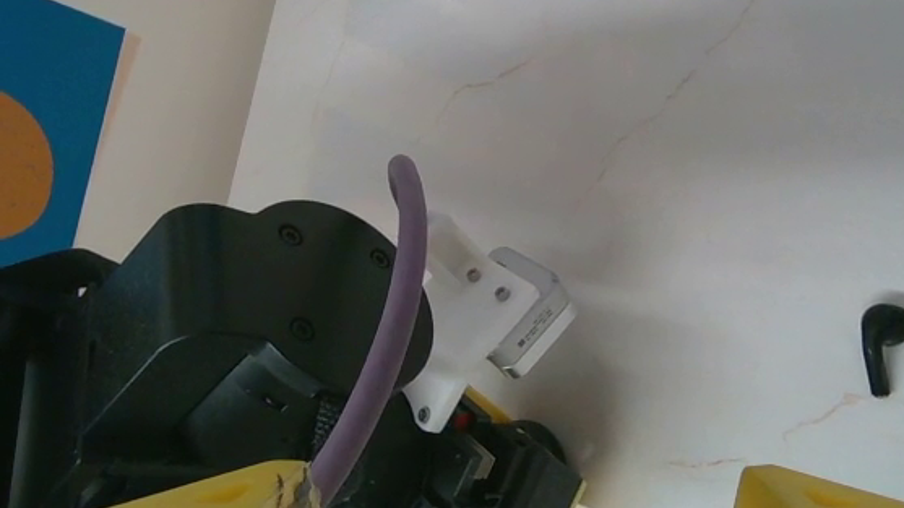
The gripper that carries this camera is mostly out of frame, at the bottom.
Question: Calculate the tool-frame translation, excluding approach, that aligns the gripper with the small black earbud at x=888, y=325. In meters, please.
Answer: right 0.13 m, then down 0.05 m

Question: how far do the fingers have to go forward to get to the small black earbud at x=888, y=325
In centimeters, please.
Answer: 12 cm

